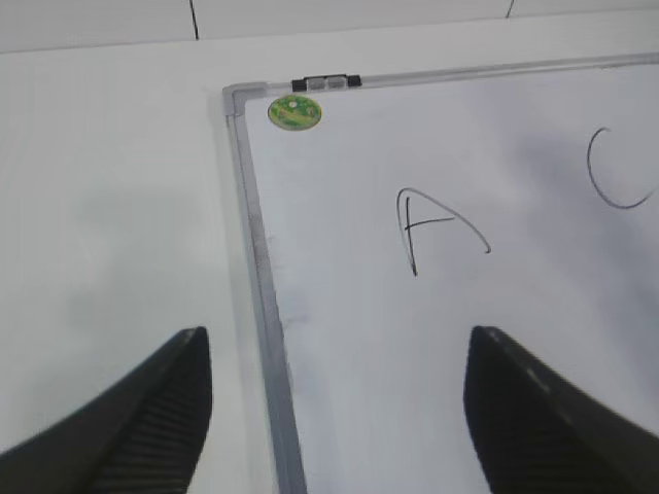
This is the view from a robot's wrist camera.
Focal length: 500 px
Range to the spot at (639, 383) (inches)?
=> 14.8 inches.
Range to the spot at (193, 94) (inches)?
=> 21.0 inches.
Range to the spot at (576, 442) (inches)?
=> 2.9 inches.
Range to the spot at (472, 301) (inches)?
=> 16.0 inches.
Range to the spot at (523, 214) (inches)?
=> 18.3 inches.
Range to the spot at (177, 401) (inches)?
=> 3.8 inches.
